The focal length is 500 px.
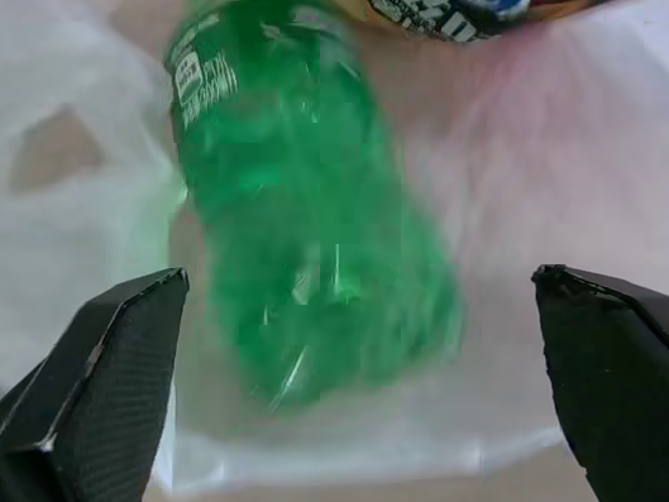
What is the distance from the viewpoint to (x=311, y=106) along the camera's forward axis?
0.126 meters

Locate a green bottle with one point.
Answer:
(296,220)

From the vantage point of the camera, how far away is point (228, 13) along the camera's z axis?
0.139m

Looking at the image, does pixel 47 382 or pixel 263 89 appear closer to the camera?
pixel 47 382

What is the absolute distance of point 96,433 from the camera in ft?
0.203

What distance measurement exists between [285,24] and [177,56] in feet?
0.103

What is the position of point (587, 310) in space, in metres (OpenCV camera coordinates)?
(0.042, 0.010, 0.084)

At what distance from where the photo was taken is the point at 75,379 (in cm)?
6.1

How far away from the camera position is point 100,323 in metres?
0.070

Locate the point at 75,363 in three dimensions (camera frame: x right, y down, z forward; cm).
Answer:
(-3.4, 1.5, 6.3)

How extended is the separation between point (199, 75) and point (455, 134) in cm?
8.4

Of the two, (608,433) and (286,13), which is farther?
(286,13)

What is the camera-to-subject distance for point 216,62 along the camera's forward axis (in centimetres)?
13.3

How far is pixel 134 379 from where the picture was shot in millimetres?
73

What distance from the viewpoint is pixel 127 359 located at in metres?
0.071

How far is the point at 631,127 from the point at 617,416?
0.129 meters
